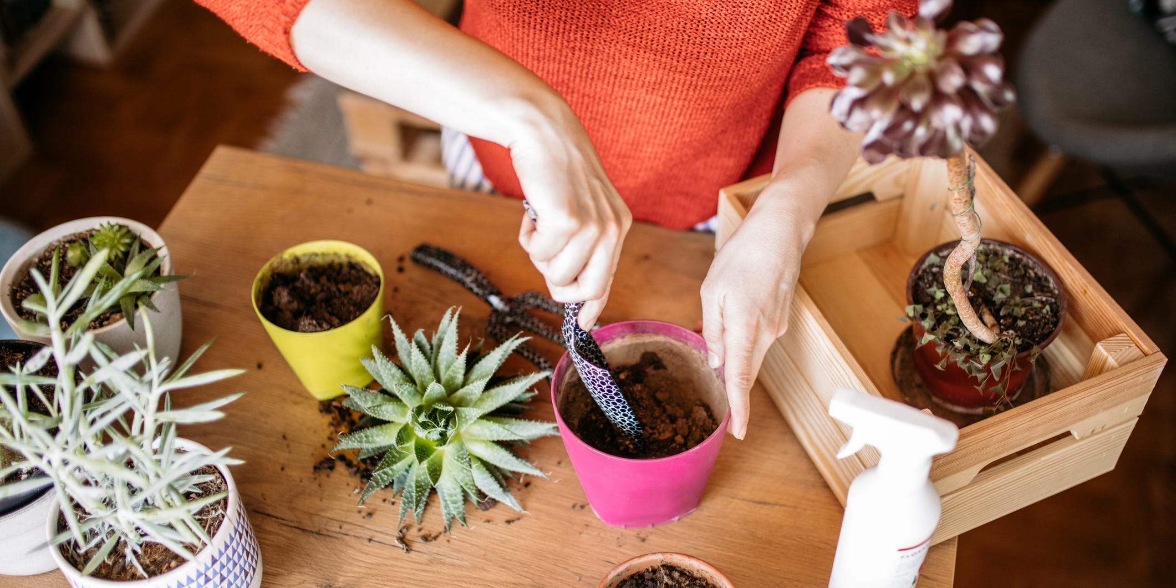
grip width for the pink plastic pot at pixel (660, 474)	119 mm
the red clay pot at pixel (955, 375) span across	135 mm
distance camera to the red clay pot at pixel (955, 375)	811 mm
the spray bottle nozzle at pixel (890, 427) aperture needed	32 mm
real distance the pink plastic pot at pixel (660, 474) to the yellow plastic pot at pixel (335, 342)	274 mm
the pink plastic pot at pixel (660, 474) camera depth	726 mm
